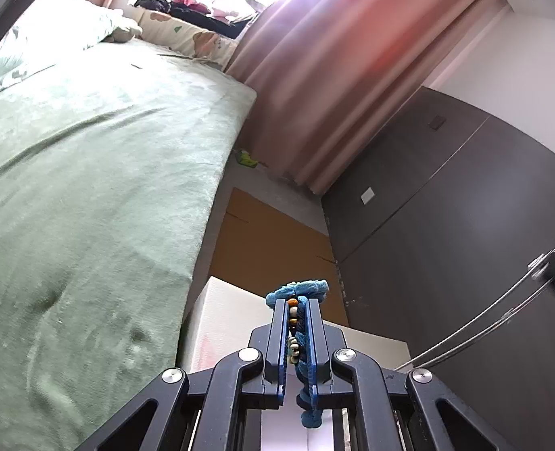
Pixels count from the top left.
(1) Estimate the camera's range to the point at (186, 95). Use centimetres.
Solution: About 74.1 centimetres.
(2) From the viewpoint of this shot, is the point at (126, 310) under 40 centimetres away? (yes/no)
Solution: Yes.
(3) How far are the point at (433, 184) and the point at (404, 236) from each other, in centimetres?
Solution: About 28.6 centimetres.
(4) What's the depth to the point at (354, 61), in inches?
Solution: About 46.2 inches.
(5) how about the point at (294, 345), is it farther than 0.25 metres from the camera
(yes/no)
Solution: No.
